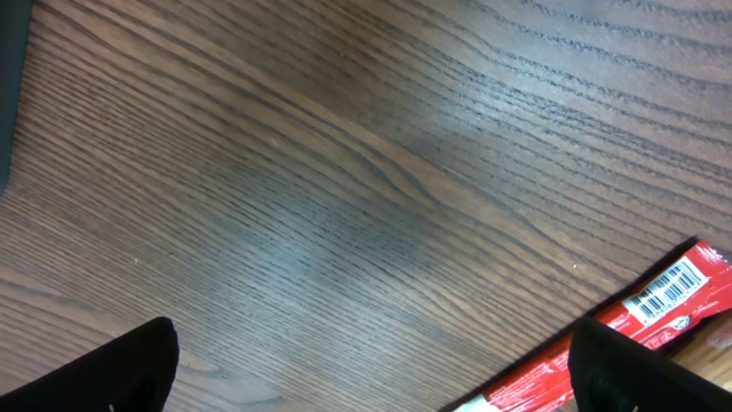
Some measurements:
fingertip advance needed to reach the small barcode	6.1 centimetres
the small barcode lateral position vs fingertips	right by 13.5 centimetres
